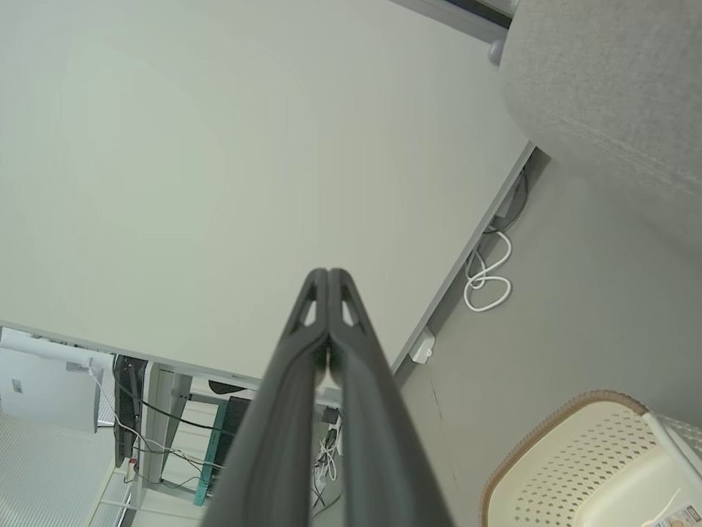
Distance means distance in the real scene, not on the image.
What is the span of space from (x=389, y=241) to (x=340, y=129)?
26.8 cm

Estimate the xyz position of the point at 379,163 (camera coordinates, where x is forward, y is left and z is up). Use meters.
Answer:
(0.715, -0.056, 0.198)

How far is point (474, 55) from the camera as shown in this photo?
62.6 cm

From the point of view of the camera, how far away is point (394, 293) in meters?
0.898

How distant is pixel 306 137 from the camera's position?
0.676m

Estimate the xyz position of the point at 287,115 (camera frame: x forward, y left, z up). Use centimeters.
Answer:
(65.2, 11.9, 27.3)

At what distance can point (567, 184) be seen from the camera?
0.700 meters

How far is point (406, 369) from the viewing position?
3.655 feet

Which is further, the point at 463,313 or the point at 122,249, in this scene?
the point at 463,313

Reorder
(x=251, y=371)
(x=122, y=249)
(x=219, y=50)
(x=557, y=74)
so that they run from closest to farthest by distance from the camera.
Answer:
(x=557, y=74) < (x=219, y=50) < (x=122, y=249) < (x=251, y=371)

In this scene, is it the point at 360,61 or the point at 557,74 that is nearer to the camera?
the point at 557,74

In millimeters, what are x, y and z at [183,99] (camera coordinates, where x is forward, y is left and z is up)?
(621, 302, 294)

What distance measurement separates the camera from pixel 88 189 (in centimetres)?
69.1

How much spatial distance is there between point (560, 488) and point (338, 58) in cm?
72.9

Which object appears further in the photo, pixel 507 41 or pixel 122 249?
pixel 122 249

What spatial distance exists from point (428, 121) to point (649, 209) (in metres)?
0.510

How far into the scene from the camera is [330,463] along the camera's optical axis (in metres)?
1.490

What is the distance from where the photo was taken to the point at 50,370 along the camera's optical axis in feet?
3.339

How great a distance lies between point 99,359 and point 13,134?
27.24 inches

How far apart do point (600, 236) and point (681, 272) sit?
144mm

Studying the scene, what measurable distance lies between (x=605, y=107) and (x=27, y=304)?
115.8 centimetres

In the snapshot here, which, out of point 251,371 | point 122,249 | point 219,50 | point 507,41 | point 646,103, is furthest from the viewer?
point 251,371

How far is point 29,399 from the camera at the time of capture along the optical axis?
1052 mm
